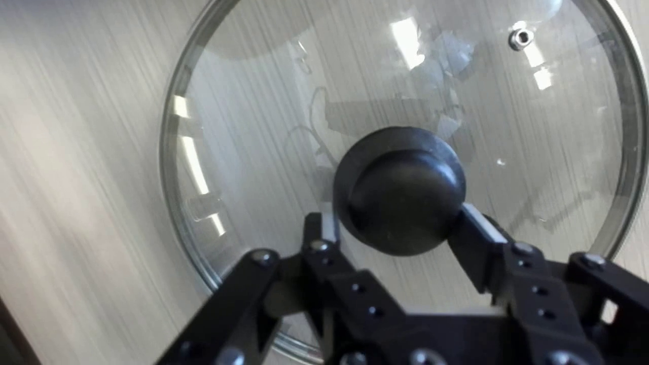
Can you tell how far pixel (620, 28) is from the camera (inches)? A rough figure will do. 7
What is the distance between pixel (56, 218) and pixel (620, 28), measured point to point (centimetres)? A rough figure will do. 32
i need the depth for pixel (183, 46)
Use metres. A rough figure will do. 0.20
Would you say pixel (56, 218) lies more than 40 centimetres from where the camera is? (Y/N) N
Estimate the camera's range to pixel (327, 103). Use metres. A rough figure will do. 0.20
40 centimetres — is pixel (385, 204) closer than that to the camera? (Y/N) Y
